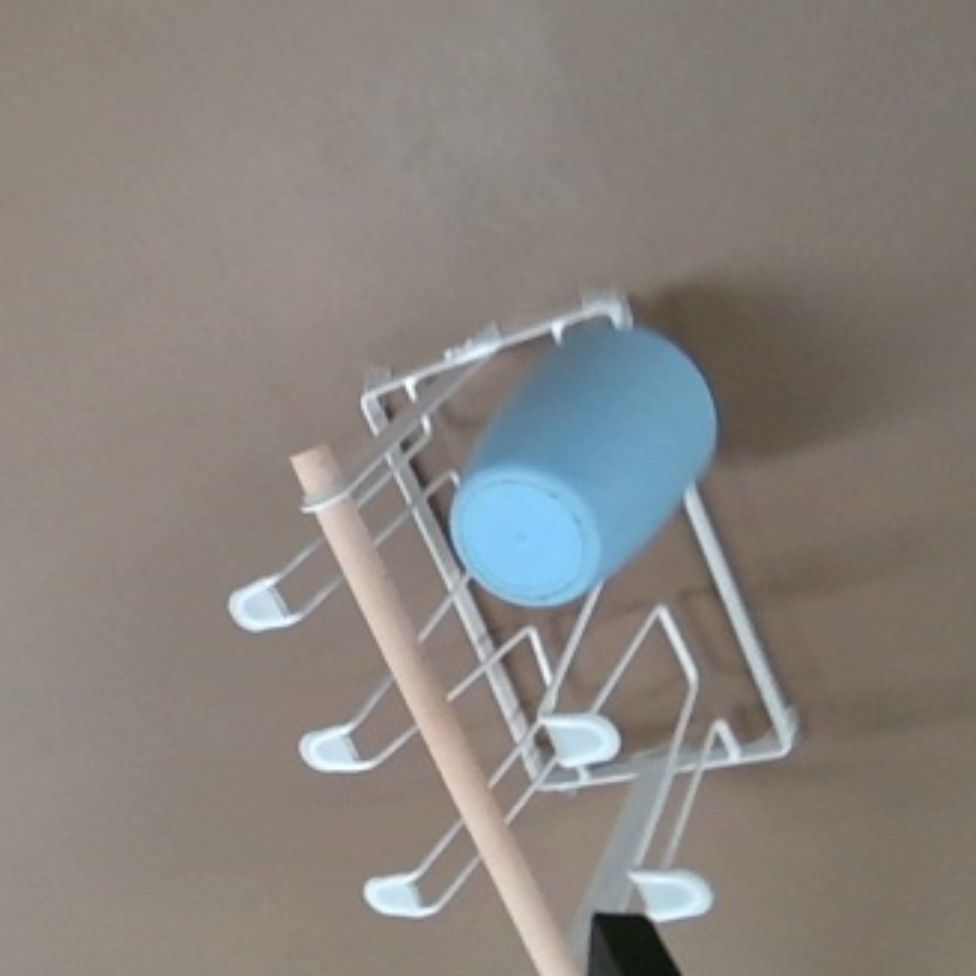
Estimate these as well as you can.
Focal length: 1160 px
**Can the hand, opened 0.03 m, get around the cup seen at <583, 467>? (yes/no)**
no

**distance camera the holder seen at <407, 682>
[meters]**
0.405

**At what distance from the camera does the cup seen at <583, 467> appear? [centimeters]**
37.0

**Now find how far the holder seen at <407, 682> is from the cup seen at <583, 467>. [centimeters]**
9.7

